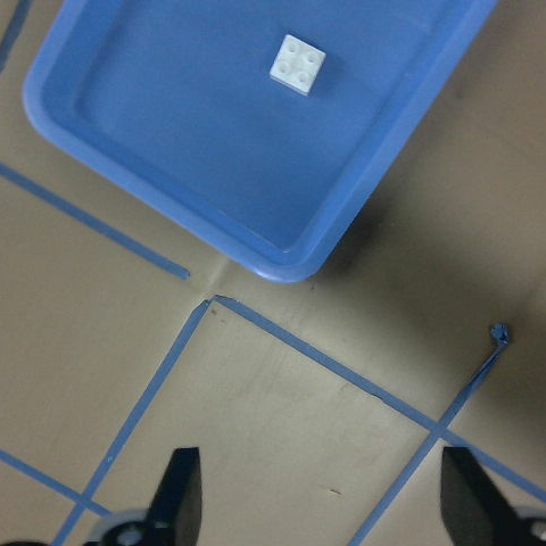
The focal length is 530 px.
**Question:** What's the hand-relative offset to the blue tray at x=156, y=91?
**Answer:** 0.116 m to the left, then 0.178 m up, then 0.287 m forward

**Question:** how far forward must the claw go to be level with the white block at x=297, y=63
**Answer:** 0.263 m

**Question:** Tell me the sideways offset of the white block at x=297, y=63 relative to the end effector.
**Answer:** 0.002 m to the left

**Question:** In the hand cam, gripper up or down to aim squarely at the white block at x=297, y=63?
**Answer:** up

